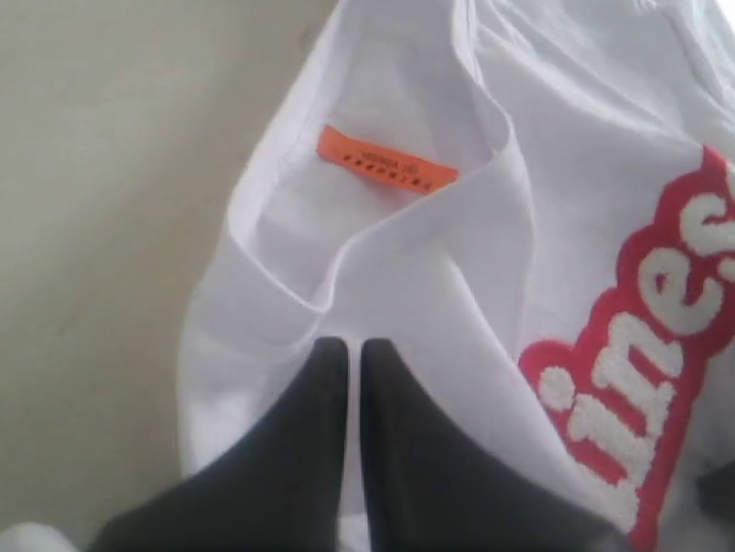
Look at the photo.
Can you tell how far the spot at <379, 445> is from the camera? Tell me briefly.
The spot at <379, 445> is at a depth of 7.5cm.
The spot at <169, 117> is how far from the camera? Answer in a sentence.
The distance between the lens and the spot at <169, 117> is 21.3cm.
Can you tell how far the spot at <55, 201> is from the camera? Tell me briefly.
The depth at the spot at <55, 201> is 19.5cm.
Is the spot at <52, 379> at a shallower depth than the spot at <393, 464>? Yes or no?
No
